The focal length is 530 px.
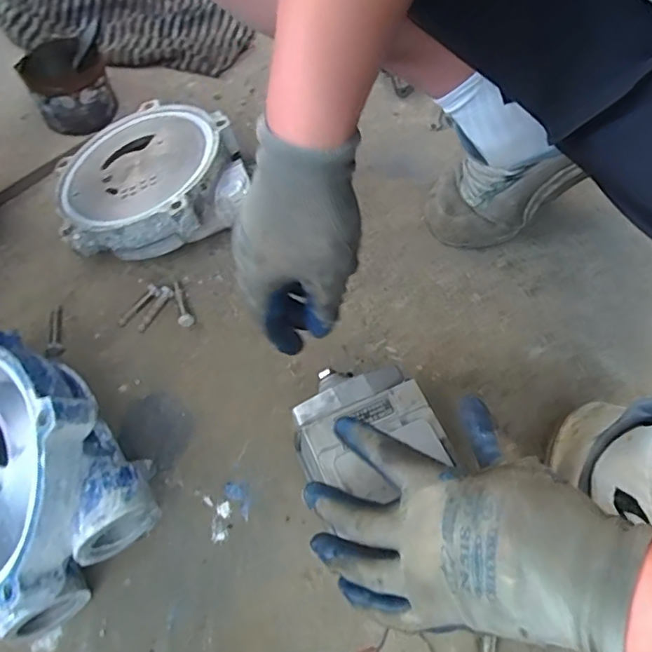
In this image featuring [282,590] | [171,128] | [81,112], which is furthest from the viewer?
[81,112]

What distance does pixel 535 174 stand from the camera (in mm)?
559

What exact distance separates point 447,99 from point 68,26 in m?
0.61

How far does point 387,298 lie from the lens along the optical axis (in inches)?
24.20

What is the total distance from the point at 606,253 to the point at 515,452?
43.7cm

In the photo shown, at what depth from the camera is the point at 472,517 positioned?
290mm

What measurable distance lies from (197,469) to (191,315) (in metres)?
0.17

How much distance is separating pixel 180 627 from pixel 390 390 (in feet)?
0.90

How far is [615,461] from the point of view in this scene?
0.41m

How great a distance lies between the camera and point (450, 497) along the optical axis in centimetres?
30.0

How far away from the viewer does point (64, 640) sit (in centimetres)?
44.8

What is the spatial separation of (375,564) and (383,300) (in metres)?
0.35

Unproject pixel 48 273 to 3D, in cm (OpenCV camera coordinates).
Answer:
(-32.4, -6.1, 61.9)

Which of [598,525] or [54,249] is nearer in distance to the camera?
[598,525]

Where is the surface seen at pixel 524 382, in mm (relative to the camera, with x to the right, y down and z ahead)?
(214, 61, 573)

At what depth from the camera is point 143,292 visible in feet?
1.98

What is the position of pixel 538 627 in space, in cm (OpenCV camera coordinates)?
(11.0, 15.6, 27.4)

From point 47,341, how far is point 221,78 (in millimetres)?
459

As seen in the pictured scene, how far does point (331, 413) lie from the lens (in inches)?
16.44

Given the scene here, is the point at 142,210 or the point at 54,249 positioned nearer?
the point at 142,210

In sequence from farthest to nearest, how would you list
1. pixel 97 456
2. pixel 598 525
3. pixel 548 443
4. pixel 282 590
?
pixel 548 443 > pixel 282 590 > pixel 97 456 > pixel 598 525

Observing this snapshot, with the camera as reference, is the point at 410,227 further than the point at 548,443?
Yes

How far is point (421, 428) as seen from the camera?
1.334ft
